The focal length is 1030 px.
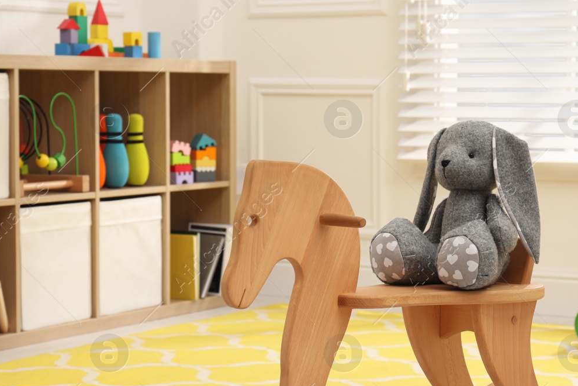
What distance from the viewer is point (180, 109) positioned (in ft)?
13.3

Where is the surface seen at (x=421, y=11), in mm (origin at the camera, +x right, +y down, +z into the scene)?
(488, -672, 3887)

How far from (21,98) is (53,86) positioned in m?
0.11

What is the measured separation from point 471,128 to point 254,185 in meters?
0.44

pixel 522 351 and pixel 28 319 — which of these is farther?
pixel 28 319

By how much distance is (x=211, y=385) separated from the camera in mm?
2584

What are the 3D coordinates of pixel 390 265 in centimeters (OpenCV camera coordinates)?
(17, 12, 171)

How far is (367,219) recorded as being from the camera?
4.01 m

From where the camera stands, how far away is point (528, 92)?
12.2ft

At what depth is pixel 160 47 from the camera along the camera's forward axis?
3.89 metres

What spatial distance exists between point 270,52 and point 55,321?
1518 mm

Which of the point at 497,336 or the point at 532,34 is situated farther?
the point at 532,34

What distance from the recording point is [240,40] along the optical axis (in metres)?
4.24

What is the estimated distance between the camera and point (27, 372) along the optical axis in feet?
8.87

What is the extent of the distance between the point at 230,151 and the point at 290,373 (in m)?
2.39

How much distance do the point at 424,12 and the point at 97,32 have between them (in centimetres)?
121

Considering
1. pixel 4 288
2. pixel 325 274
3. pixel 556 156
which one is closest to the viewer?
pixel 325 274

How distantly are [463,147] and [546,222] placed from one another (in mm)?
2052

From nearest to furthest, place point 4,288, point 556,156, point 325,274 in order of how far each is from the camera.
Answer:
point 325,274, point 4,288, point 556,156

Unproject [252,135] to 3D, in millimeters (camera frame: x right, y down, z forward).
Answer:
(-151, -232, 4204)

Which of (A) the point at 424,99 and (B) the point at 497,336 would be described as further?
(A) the point at 424,99

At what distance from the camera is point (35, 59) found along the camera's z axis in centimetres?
310

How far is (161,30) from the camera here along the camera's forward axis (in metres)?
4.19
